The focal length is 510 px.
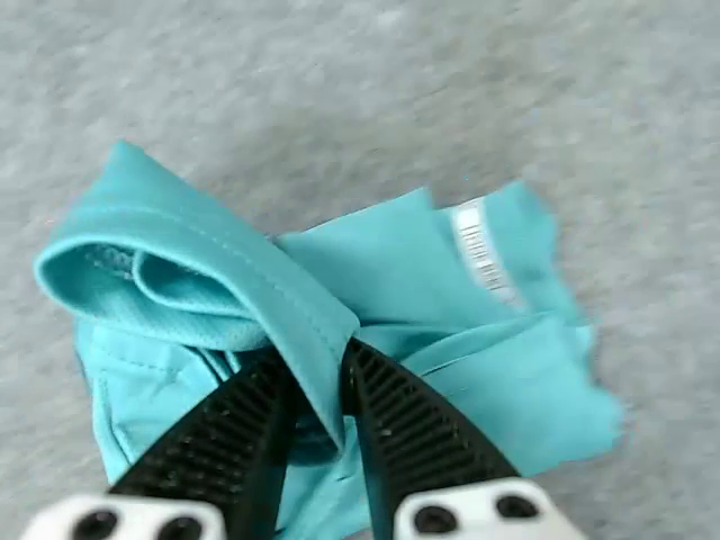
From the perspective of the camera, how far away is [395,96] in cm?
22.9

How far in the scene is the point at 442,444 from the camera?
0.090 m

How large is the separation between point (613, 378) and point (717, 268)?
0.069 m

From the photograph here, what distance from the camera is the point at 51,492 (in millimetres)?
196

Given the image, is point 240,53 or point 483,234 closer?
point 483,234

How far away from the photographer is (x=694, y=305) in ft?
0.727

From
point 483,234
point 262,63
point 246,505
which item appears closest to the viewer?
point 246,505

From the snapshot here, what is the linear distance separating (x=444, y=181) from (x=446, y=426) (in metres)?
0.148

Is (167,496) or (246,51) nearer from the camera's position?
(167,496)

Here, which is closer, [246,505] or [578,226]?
[246,505]

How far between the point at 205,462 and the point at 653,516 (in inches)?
8.01

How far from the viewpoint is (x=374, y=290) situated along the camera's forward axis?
0.181m

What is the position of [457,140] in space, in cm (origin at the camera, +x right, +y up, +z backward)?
(4.9, 5.6, -22.7)

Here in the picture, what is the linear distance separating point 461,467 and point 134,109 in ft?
0.664

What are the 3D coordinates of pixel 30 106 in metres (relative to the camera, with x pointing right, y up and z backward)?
(-0.135, 0.068, -0.219)

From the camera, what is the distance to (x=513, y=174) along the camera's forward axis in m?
0.226

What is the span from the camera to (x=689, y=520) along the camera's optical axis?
20.8 cm

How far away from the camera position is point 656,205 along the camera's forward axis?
226 mm

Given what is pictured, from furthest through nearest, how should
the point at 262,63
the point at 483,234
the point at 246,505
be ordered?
the point at 262,63 → the point at 483,234 → the point at 246,505

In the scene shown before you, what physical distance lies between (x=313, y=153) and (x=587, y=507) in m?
0.185

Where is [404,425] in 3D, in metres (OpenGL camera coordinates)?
(0.011, -0.030, -0.096)

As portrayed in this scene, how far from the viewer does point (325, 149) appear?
0.224 m

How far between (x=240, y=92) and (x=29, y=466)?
0.567ft
